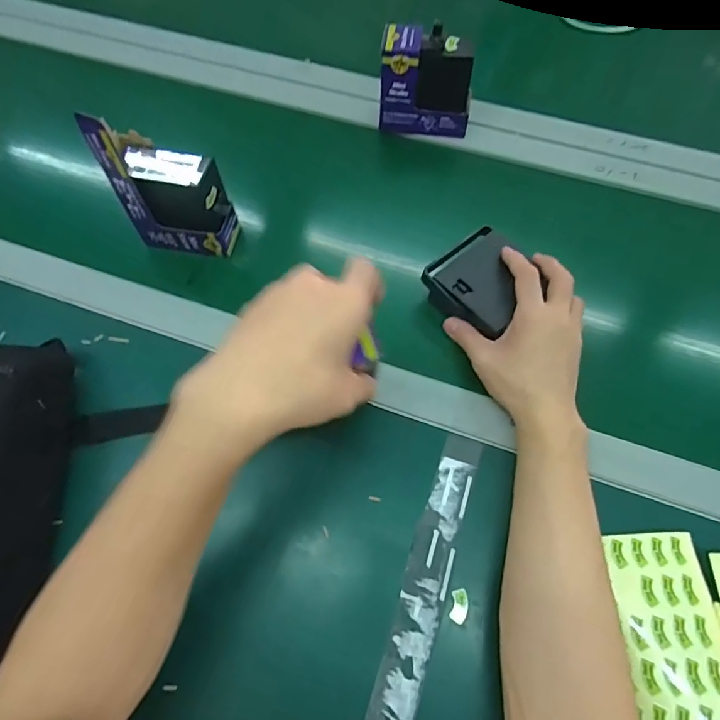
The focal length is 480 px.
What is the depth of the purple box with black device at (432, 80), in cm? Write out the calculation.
Edges: (437, 21), (437, 136)
Actual size ≈ 12.9 cm
Size in pixels = 136 - 21 = 115 px
Distance from the camera = focal length * actual size / size in pixels = 480 * 12.9 / 115 = 53.8 cm
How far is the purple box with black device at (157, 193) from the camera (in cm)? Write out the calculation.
Edges: (74, 113), (229, 256)
Actual size ≈ 20.1 cm
Size in pixels = sqrt((229 - 74)^2 + (256 - 113)^2) = 211 px
Distance from the camera = focal length * actual size / size in pixels = 480 * 20.1 / 211 = 45.7 cm
